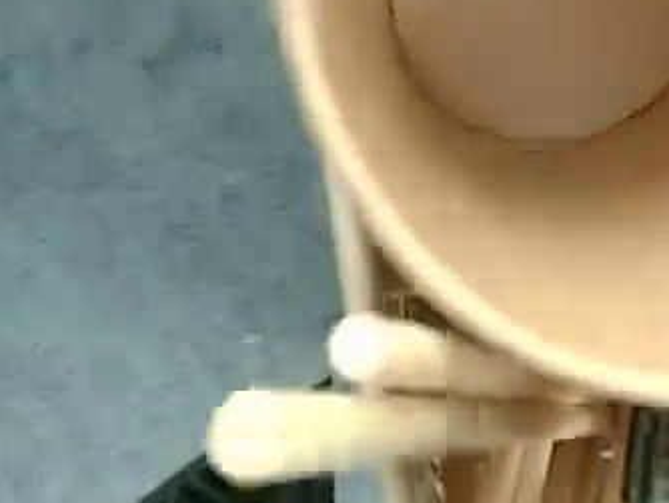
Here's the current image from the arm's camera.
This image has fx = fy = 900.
Roughly how far is the spot at <9, 385> from the spot at <563, 415> in the actual scene in metres? Number only.
=> 0.201
The spot at <143, 117> or the spot at <563, 415>, which one's closer?
=> spot at <563, 415>
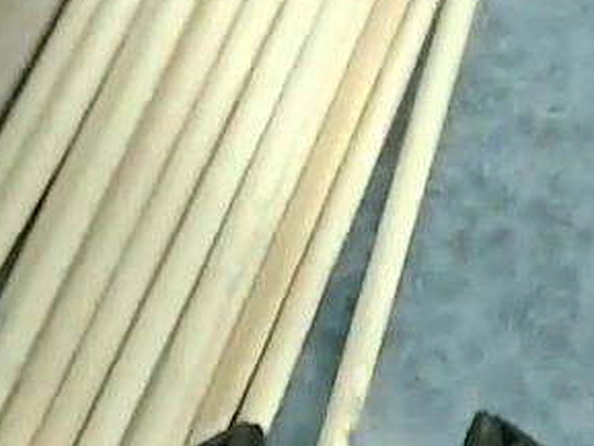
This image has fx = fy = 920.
Roughly how far is the spot at <272, 21> from the single chopstick at <379, 288> in the actual scene in metres? Number only.
=> 0.051
